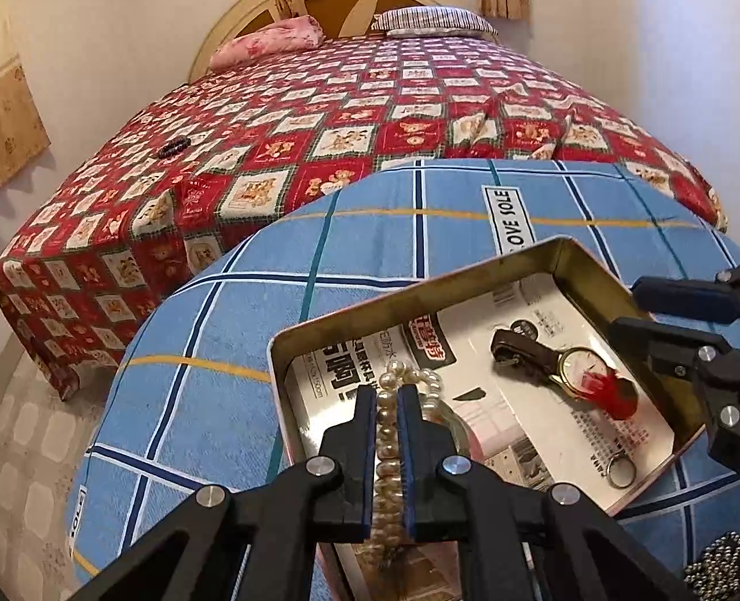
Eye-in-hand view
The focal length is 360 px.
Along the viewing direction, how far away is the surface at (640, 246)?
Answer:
Approx. 24.3 cm.
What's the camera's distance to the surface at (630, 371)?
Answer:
Approx. 17.7 cm.
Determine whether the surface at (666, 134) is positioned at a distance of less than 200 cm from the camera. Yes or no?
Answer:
Yes.
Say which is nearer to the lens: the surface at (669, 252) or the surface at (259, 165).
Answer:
The surface at (669, 252).
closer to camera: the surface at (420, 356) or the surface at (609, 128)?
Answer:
The surface at (420, 356).
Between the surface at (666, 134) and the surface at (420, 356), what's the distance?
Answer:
Approx. 186.1 cm.
